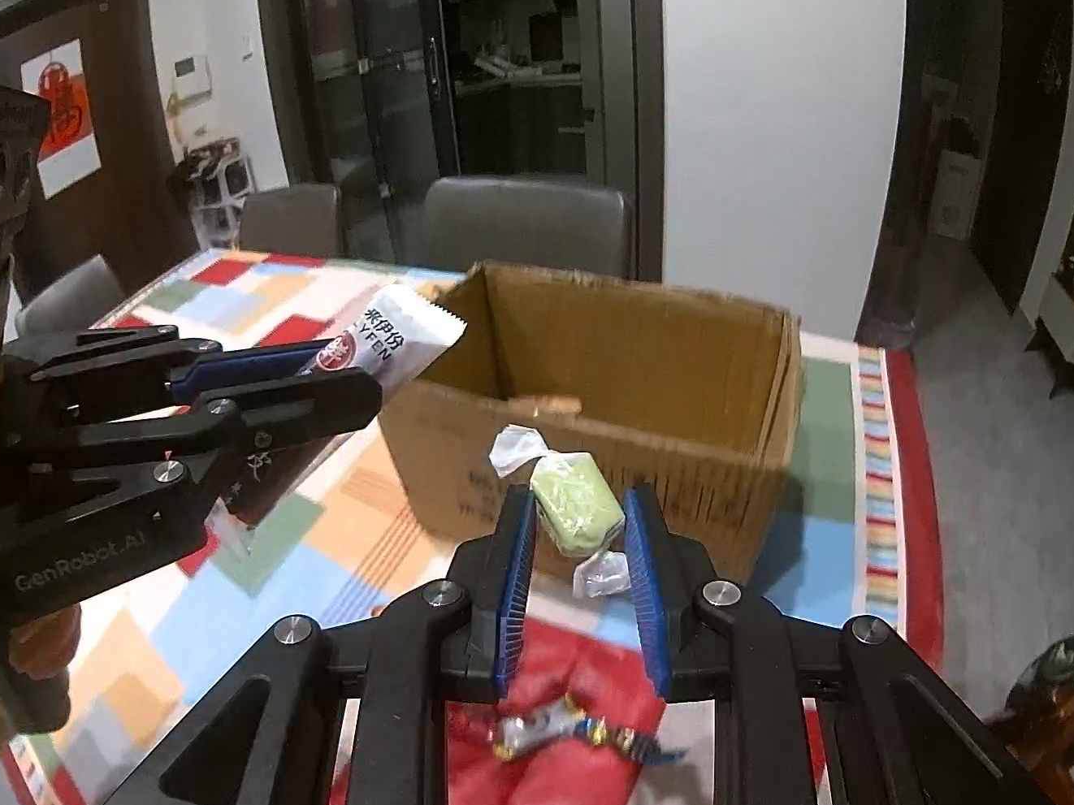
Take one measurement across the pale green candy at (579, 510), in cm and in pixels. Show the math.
Real size ~ 2.7 cm
Edges: (549, 454), (600, 549)
Size in the image = sqrt((600 - 549)**2 + (549 - 454)**2) = 108 px
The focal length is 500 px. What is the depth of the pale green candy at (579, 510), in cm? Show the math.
Depth = focal length * real size / size in the image = 500 * 2.7 / 108 = 12.5 cm
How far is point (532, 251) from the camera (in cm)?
71.2
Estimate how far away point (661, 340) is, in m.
0.35
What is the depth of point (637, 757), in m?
0.21
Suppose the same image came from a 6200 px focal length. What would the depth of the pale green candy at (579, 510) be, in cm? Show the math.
Depth = focal length * real size / size in the image = 6200 * 2.7 / 108 = 155.0 cm
